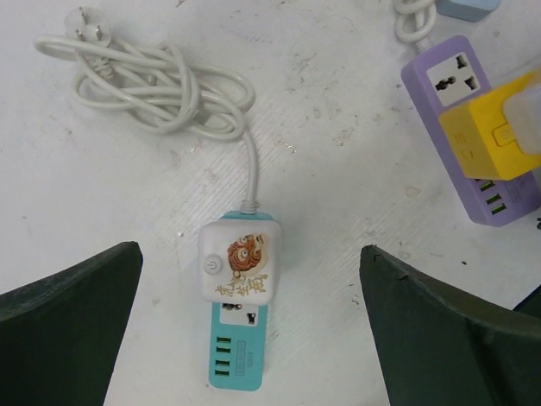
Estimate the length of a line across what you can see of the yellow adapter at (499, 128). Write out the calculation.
Physical size ≈ 5.9 cm
Edge pixels: (484, 94), (520, 174)
Size in pixels = √((520 - 484)² + (174 - 94)²) = 88 px
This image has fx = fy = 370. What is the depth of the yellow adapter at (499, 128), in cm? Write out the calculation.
Distance from the camera = focal length × physical size / size in pixels = 370 × 5.9 / 88 = 24.8 cm
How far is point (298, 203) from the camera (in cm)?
34.8
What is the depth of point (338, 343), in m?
0.358
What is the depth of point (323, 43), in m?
0.334
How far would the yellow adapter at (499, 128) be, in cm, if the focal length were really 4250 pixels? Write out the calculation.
Distance from the camera = focal length × physical size / size in pixels = 4250 × 5.9 / 88 = 284.9 cm
